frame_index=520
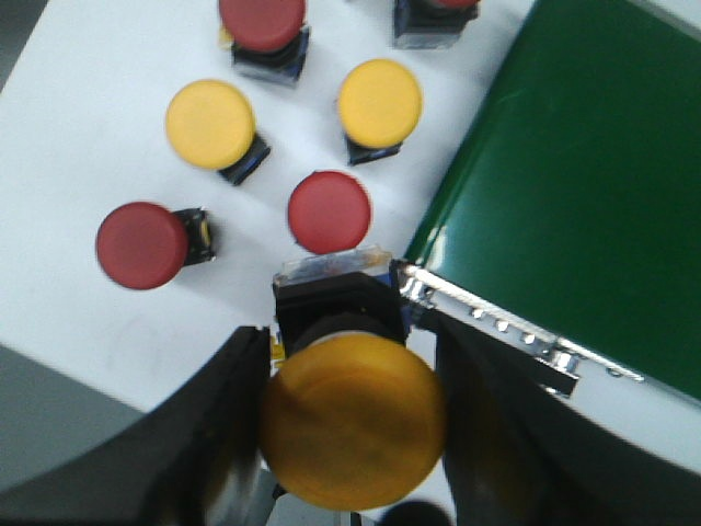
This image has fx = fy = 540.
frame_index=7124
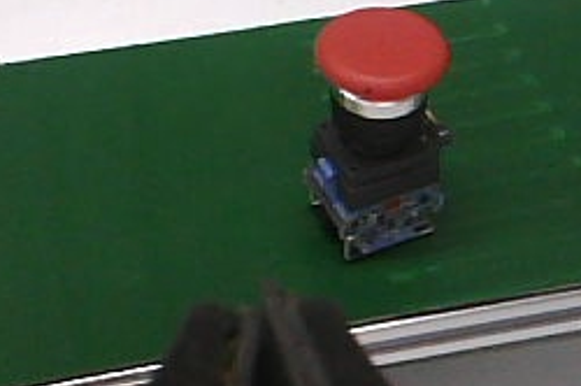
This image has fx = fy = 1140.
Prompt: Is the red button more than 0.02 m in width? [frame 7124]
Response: yes

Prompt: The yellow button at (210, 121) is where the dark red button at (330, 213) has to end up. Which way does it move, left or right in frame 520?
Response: left

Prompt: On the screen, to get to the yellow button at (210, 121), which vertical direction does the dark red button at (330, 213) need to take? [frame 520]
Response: up

